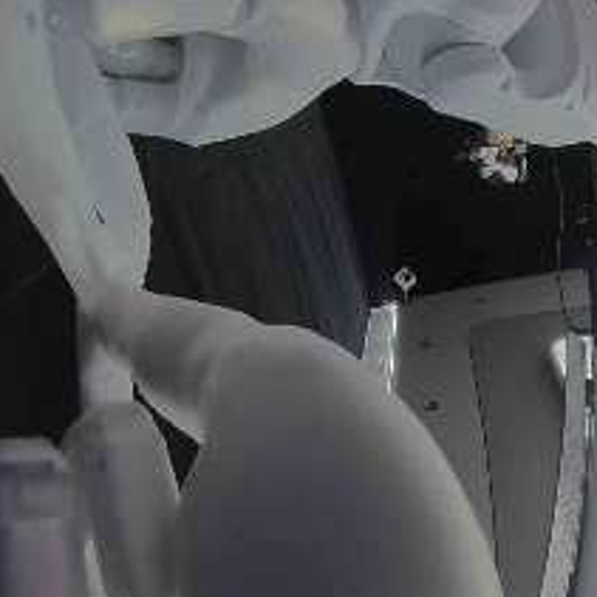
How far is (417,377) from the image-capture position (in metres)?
2.266

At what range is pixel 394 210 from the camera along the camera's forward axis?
2.889 m

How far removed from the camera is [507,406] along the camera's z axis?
1.870 meters

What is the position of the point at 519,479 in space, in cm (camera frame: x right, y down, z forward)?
(99.9, 56.0, 149.8)

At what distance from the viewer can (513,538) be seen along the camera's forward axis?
1287 mm

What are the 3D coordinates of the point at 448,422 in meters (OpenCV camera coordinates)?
(0.790, 0.472, 1.898)

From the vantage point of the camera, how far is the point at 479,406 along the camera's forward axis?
1.931m

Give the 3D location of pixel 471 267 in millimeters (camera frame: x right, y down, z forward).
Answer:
(1320, -227, 2879)

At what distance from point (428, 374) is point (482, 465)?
0.674 metres

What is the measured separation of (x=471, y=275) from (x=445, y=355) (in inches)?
31.41

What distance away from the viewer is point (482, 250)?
2.810 m

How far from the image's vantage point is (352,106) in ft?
8.913

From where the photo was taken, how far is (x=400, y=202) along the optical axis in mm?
2857

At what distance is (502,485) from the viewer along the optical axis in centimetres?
150.5
